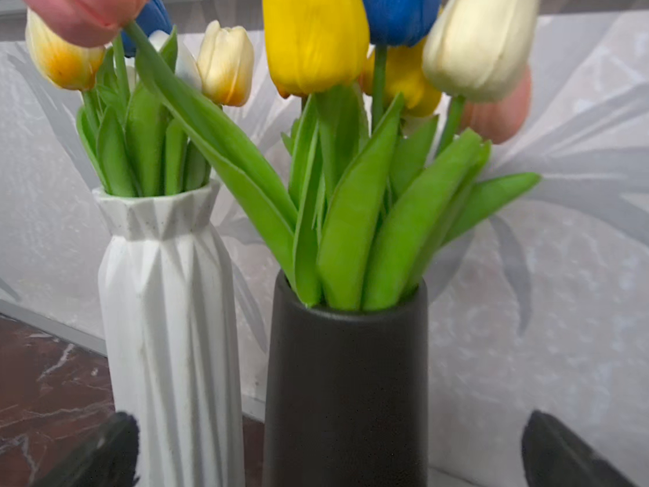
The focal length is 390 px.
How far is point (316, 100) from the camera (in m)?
0.138
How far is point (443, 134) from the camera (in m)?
0.150
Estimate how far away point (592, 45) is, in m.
0.253
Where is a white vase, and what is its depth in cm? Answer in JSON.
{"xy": [167, 302], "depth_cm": 22.2}
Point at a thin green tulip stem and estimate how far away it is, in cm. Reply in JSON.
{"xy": [457, 98], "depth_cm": 14.4}
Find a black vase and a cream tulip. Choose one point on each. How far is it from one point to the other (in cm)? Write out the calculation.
Black vase: at (345, 447), depth ≈ 16.9 cm
Cream tulip: at (481, 36), depth ≈ 12.6 cm
Gap in the image plane ≈ 15.4 cm
Depth gap = 16.9 − 12.6 = 4.3 cm
Total distance = √(gap in the image plane² + depth gap²) = √(15.4² + 4.3²) = 16.0 cm
